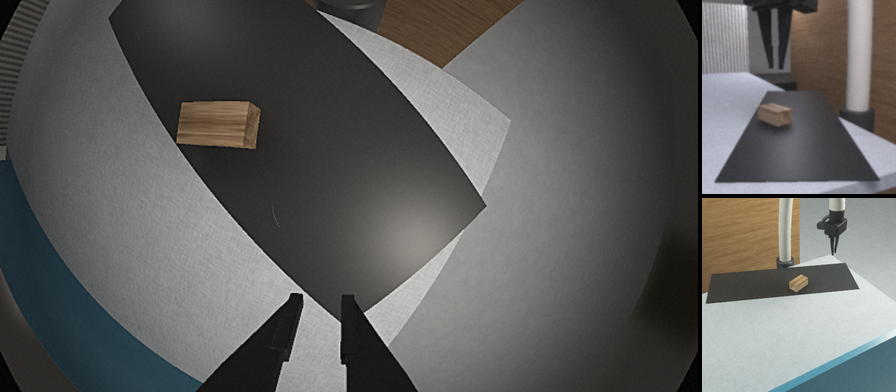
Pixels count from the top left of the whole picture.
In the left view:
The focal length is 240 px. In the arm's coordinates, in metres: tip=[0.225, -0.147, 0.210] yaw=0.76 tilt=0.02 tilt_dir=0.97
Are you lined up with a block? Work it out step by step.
Block: at (218, 124)
Going straight down, the gripper lands at: (331, 224)
Gap right in the picture ≈ -0.104 m
Gap up in the picture ≈ 0.100 m
Picture right, in the arm's axes = (cos(yaw), sin(yaw)) = (cos(0.76), sin(0.76)) = (0.725, 0.689)
Picture up, in the arm's axes = (-sin(yaw), cos(yaw)) = (-0.689, 0.725)
Move = gap right × picture right + gap up × picture up = -0.104 × (0.725, 0.689) + 0.100 × (-0.689, 0.725) = (-0.144, 0.001) m
Goal = tip + move = (0.225, -0.147) + (-0.144, 0.001) = (0.081, -0.146) m
Length of the move = √((-0.144)² + 0.001²) = 0.144 m
Lined up (within 0.02 m)? 0.144 ≥ 0.02, so no
